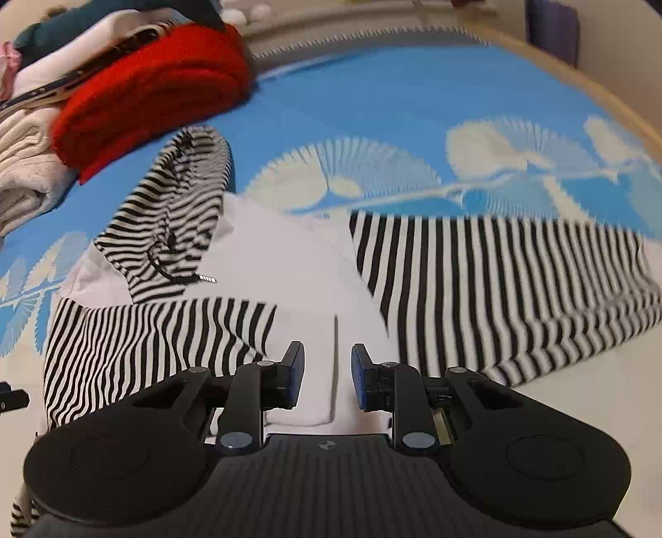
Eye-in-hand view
<question>Tell me the distance between the camera and the folded red knit @ 152,95.
[1] 358mm
[2] 544mm</question>
<answer>2</answer>
<question>Tell me the distance between the camera and pixel 372,331.
[1] 140mm
[2] 494mm
[3] 263mm</question>
<answer>3</answer>
<question>Tell me the distance between the camera and the striped hood @ 178,215.
[1] 382mm
[2] 623mm
[3] 1014mm</question>
<answer>1</answer>
